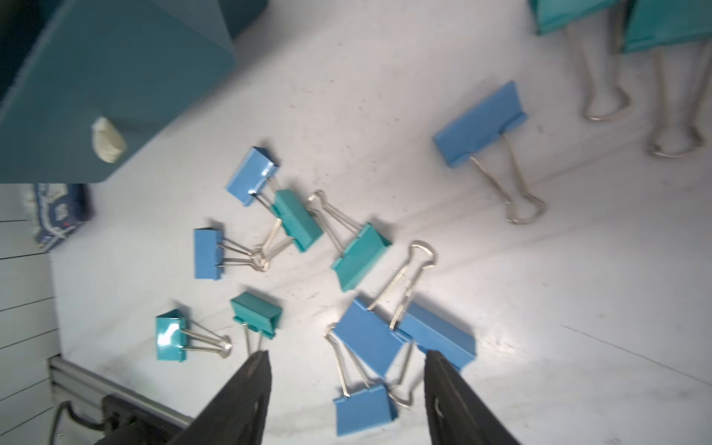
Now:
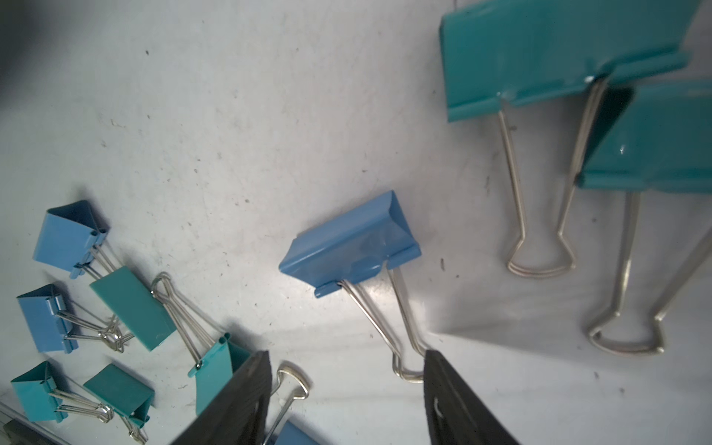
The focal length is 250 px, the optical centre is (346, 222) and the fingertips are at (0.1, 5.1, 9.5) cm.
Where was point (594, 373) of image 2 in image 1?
[660, 178]
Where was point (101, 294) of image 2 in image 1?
[271, 209]
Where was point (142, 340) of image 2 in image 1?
[297, 244]
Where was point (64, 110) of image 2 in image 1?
[267, 90]
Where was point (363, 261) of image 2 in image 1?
[486, 138]
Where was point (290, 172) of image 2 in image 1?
[430, 94]
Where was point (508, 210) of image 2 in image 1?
[582, 83]
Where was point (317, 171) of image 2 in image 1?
[450, 89]
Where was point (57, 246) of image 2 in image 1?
[246, 176]
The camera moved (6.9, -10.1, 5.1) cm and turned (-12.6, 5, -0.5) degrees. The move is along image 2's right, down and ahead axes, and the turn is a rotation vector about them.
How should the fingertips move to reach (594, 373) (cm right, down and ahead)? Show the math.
In image 1: (660, 178)
Lens distortion: small
Without the rotation = (660, 178) rotated by (12.6, -5, 0.5) degrees = (626, 128)
Disparity in y = 128 - 373 = -245 px
Pixels from centre = 128 - 222 = -94 px
Depth = (focal length · move down - pixels from centre · move ahead) / disparity = (250 · (-10.1) - (-94) · 5.1) / (-245) = (-2525 - (-479.4)) / (-245) = -2045.6 / (-245) = 8.3 cm
Right of the camera ≈ 8.3 cm
Down from the camera ≈ 4.7 cm
Offset = (right, down, depth) - fingertips = (8.3, 4.7, 8.3) - (0.1, 5.1, 9.5) = (8.2, -0.4, -1.2) cm
If I closed now, would that point be between the fingertips? no
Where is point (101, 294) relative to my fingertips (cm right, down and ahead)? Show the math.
In image 1: (271, 209)
Lens distortion: small
Without the rotation = (271, 209) rotated by (12.6, -5, 0.5) degrees = (243, 150)
Disparity in y = 150 - 294 = -144 px
Pixels from centre = 150 - 222 = -72 px
Depth = (focal length · move down - pixels from centre · move ahead) / disparity = (250 · (-10.1) - (-72) · 5.1) / (-144) = (-2525 - (-367.2)) / (-144) = -2157.8 / (-144) = 15.0 cm
Right of the camera ≈ -14.8 cm
Down from the camera ≈ 4.0 cm
Offset = (right, down, depth) - fingertips = (-14.8, 4.0, 15.0) - (0.1, 5.1, 9.5) = (-14.9, -1.1, 5.5) cm
If I closed now, would that point be between the fingertips? no
